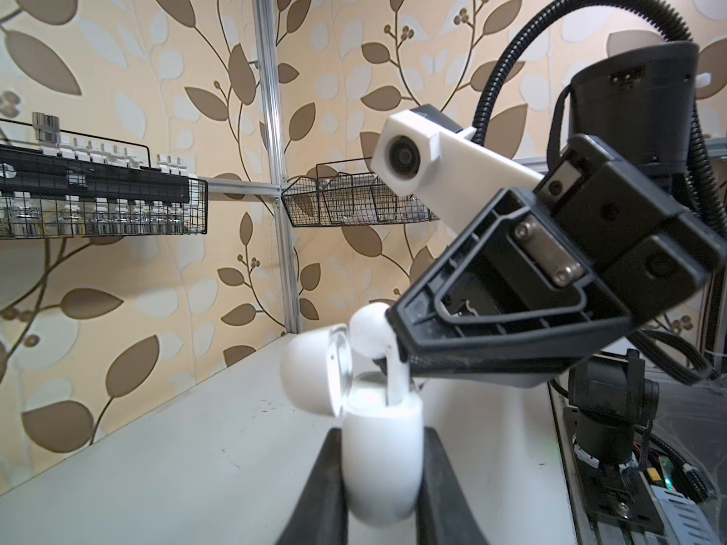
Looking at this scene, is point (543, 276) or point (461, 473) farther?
point (461, 473)

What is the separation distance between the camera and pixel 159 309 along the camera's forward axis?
65.8 centimetres

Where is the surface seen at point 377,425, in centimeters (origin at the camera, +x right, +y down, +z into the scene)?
(0.3, 3.2, 6.8)

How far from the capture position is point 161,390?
2.166ft

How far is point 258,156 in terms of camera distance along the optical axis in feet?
2.902

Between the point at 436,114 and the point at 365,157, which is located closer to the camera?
the point at 436,114

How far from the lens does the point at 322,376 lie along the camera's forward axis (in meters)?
0.077

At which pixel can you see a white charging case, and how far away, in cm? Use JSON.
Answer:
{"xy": [381, 462], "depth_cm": 6.6}

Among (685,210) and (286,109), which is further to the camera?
(286,109)

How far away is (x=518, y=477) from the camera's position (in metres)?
0.383

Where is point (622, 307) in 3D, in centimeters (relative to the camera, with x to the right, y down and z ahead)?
(8.8, 1.1, 9.7)

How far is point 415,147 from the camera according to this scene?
0.156 metres

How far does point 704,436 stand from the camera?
1.346 feet

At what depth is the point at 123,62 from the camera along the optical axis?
592 millimetres

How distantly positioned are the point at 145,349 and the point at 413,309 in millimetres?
713

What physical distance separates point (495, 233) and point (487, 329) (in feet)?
0.136

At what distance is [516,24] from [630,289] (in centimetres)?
74.2

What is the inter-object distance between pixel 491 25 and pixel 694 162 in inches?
25.87
